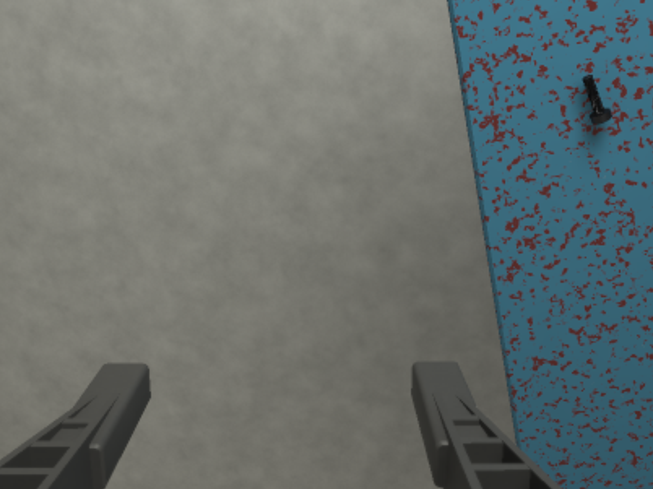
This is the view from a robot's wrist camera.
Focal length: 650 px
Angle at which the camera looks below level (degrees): 63°
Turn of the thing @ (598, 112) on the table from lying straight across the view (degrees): 64°
